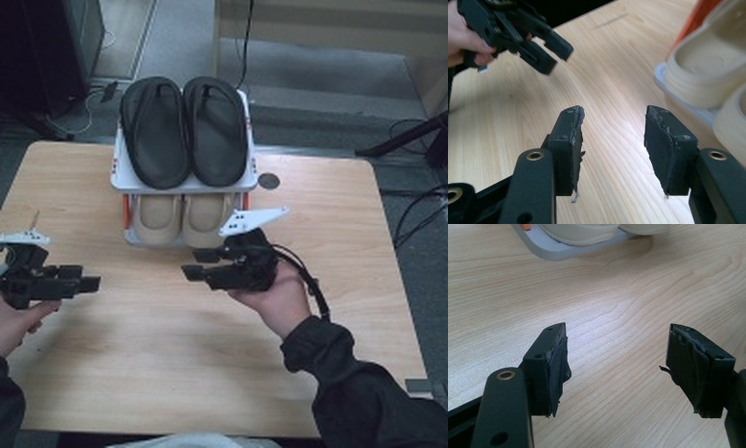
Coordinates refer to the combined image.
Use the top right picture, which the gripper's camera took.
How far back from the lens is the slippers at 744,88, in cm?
18.3 centimeters
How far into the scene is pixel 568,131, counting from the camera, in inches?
3.1 inches
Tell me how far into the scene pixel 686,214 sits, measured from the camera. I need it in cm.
19.0 centimeters
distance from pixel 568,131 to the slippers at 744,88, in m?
0.182 meters
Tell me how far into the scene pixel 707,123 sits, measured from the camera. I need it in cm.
23.7 centimeters
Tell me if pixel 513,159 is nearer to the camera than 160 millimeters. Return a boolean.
false
